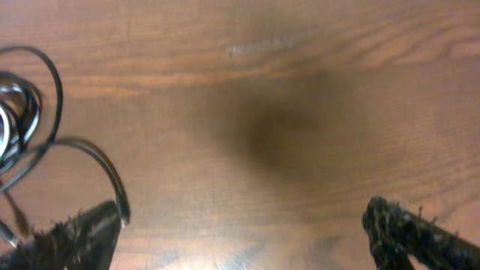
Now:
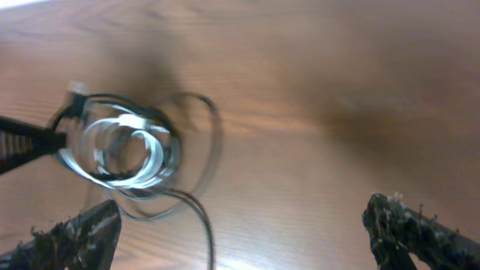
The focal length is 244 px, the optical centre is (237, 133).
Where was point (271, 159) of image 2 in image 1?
[155, 112]
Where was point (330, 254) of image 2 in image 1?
[228, 198]
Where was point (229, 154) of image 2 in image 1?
[104, 116]
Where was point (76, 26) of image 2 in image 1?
out of view
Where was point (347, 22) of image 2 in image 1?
out of view
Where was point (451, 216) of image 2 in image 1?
[329, 133]
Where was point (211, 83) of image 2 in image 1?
[72, 39]
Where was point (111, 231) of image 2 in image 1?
on the gripper
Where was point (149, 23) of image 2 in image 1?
out of view
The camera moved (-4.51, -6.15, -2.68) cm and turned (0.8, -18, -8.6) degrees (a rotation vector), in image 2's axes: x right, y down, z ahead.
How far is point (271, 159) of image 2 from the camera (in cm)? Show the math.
In image 1: (155, 112)
Lens distortion: small
Corrected for the turn = (155, 112) rotated by (-0.8, 18, 8.6) degrees = (238, 111)
Shift in y = 111 - 159 = -48 px
Pixels from centre = 111 - 133 = -22 px
Depth = (focal length × move down - pixels from centre × move ahead) / shift = (244 × (-6.15) - (-22) × (-2.68)) / (-48) = (-1500.6 - 58.96) / (-48) = -1559.56 / (-48) = 32.5 cm
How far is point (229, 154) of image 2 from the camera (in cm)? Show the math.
In image 1: (104, 116)
Lens distortion: small
Corrected for the turn = (104, 116) rotated by (-0.8, 18, 8.6) degrees = (194, 109)
Shift in y = 109 - 154 = -45 px
Pixels from centre = 109 - 133 = -24 px
Depth = (focal length × move down - pixels from centre × move ahead) / shift = (244 × (-6.15) - (-24) × (-2.68)) / (-45) = (-1500.6 - 64.32) / (-45) = -1564.92 / (-45) = 34.8 cm
